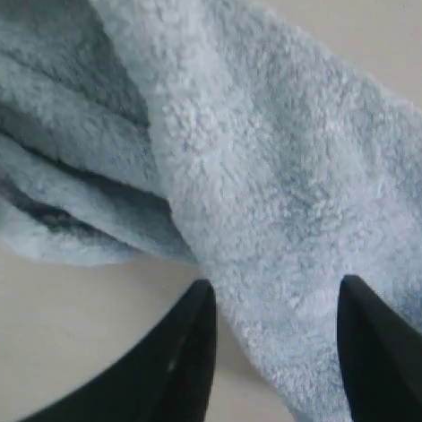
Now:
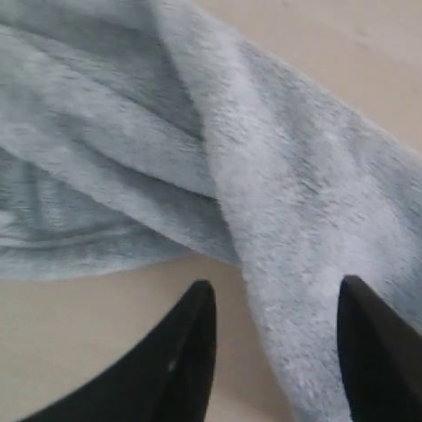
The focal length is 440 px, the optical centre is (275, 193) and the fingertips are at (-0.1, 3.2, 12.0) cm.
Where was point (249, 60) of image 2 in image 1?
[215, 14]
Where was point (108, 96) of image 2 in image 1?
[16, 73]
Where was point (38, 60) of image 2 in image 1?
out of view
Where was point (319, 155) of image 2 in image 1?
[314, 155]
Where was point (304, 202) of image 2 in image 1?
[291, 219]
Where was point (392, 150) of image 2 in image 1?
[421, 139]
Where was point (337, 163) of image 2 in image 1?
[340, 164]
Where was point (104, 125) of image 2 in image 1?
[15, 110]
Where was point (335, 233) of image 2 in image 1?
[332, 252]
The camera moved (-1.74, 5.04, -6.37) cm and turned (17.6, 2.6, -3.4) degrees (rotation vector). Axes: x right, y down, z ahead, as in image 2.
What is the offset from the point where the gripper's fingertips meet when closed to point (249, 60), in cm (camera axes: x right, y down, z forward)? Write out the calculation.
Match in image 1: (215, 14)
Lens distortion: small
With the camera's turn undone = (215, 14) rotated by (-17.6, -2.6, 3.4) degrees = (206, 154)
Parallax in y = 154 - 60 = 94 px
Pixels from centre = 154 - 193 = -39 px
Depth = (focal length × move down - pixels from centre × move ahead) / parallax = (440 × 5.04 - (-39) × (-6.37)) / 94 = (2217.6 - 248.43) / 94 = 1969.17 / 94 = 20.9 cm
Right of the camera = (x - centre x) × depth / focal length = (249 - 275) × 20.9 / 440 = -1.2 cm
Down from the camera = (y - centre y) × depth / focal length = (60 - 193) × 20.9 / 440 = -6.3 cm
Offset = (right, down, depth) - fingertips = (-1.2, -6.3, 20.9) - (-0.1, 3.2, 12.0) = (-1.1, -9.5, 8.9) cm
Would the fingertips close on that exact spot? no
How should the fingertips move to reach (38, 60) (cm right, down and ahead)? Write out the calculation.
Match in image 1: out of view, so can't triangulate
Estimated depth ≈ 21.6 cm
Right of the camera ≈ -11.5 cm
Down from the camera ≈ -6.4 cm
Offset = (right, down, depth) - fingertips = (-11.5, -6.4, 21.6) - (-0.1, 3.2, 12.0) = (-11.4, -9.6, 9.6) cm
Would the fingertips close on that exact spot? no
